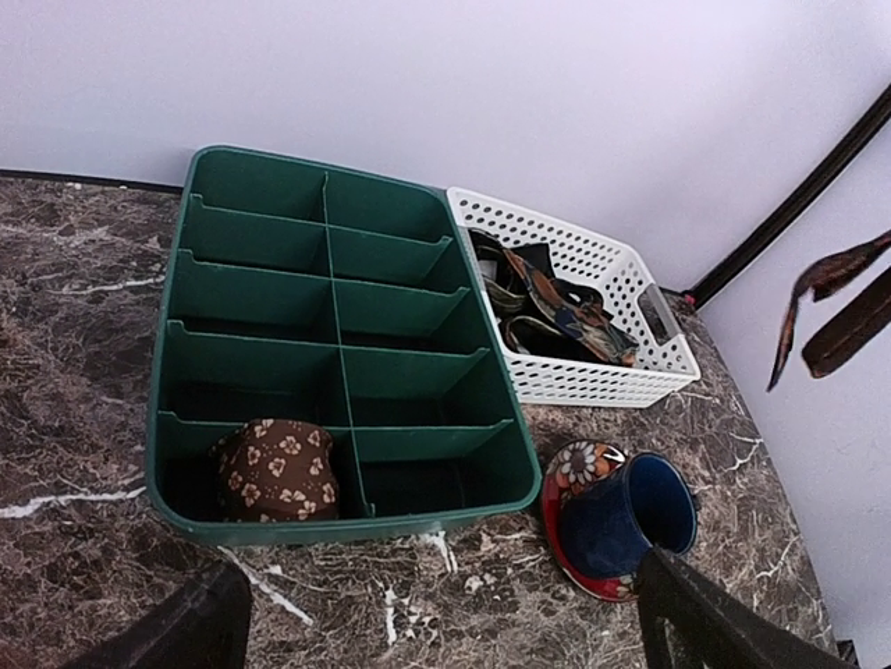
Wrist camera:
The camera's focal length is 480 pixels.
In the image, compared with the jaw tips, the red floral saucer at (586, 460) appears higher.
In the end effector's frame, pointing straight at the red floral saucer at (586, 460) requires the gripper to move down.
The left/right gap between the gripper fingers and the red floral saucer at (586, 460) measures 5.6 inches to the right.
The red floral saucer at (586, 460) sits 17.0 inches from the camera.
